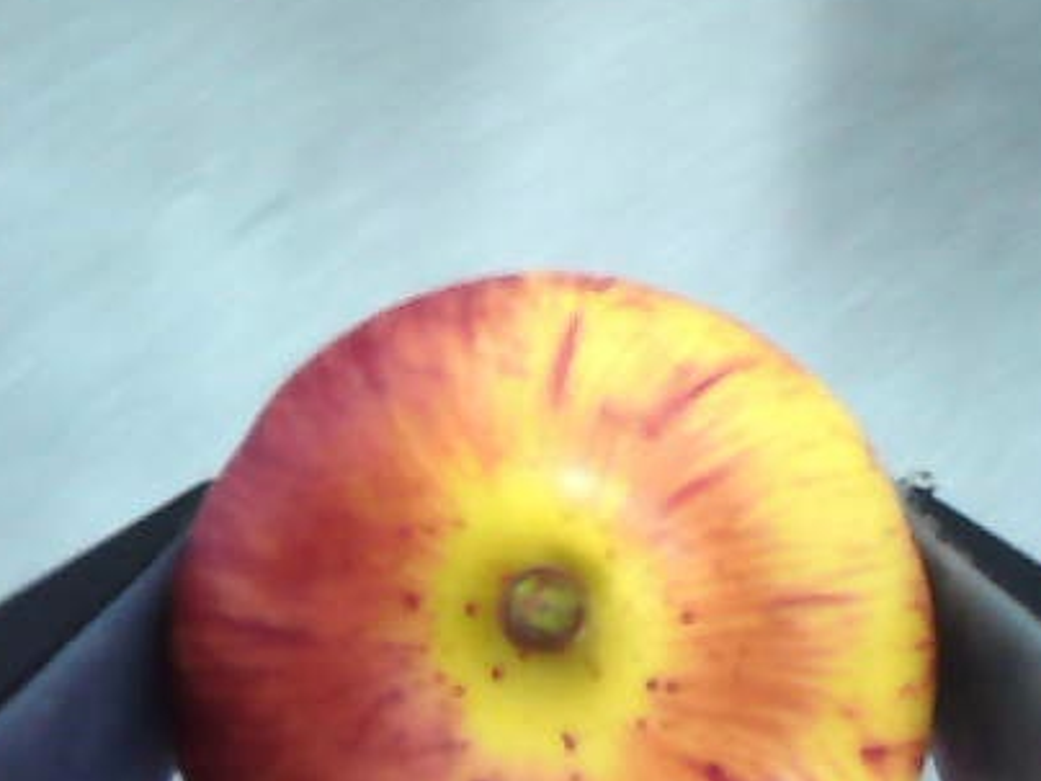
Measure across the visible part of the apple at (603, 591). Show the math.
Actual size ≈ 6.5 cm
Opposite edges: (173, 591), (926, 591)
Size in the image = 926 - 173 = 753 px
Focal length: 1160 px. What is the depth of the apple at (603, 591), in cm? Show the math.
Depth = focal length · actual size / size in the image = 1160 · 6.5 / 753 = 10.0 cm
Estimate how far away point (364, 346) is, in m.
0.103
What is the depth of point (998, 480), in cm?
27.4
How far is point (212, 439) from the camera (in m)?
0.309
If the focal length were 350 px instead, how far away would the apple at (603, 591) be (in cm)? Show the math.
Depth = focal length · actual size / size in the image = 350 · 6.5 / 753 = 3.0 cm
